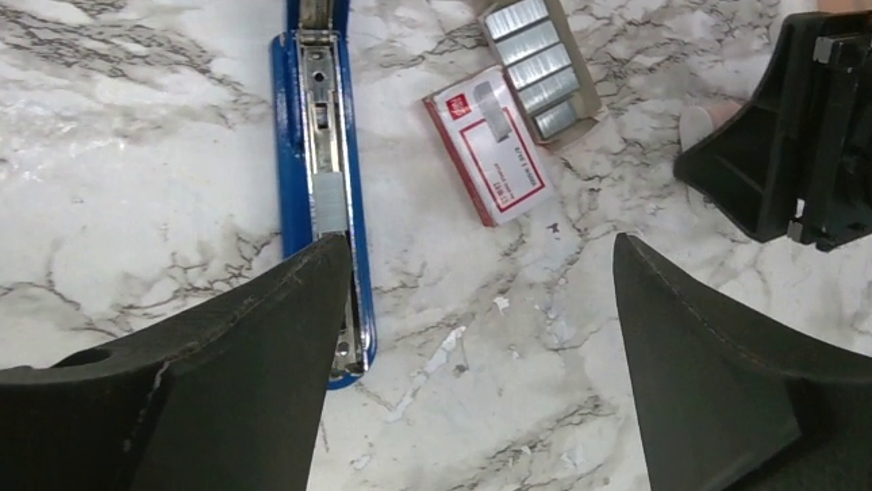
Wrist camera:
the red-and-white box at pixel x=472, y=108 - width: 0.04 metres.
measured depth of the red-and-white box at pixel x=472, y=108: 0.27 metres.
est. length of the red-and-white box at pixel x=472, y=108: 0.07 metres.
